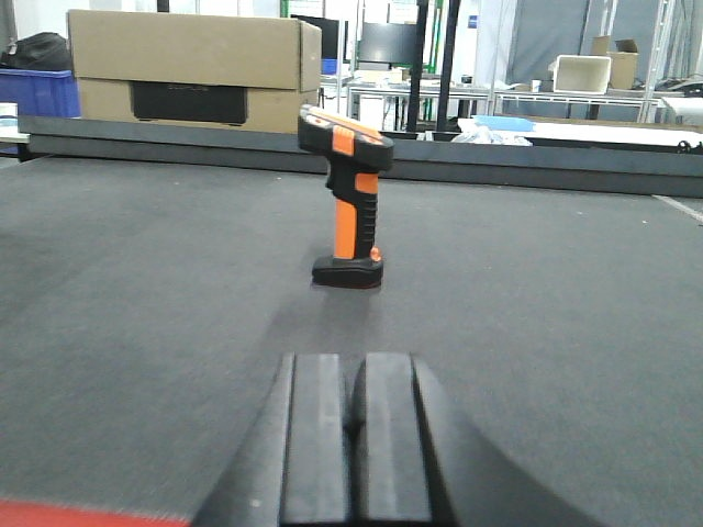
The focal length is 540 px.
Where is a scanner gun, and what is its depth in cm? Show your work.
Position in the image: (348, 199)
Edges: (336, 287), (346, 118)
Size in pixels = √((346 - 336)² + (287 - 118)²) = 169 px
Real size ≈ 17.9 cm
Depth = focal length · real size / size in pixels = 540 · 17.9 / 169 = 57.2 cm
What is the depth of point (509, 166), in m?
1.081
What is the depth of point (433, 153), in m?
1.091
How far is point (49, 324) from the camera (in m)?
0.484
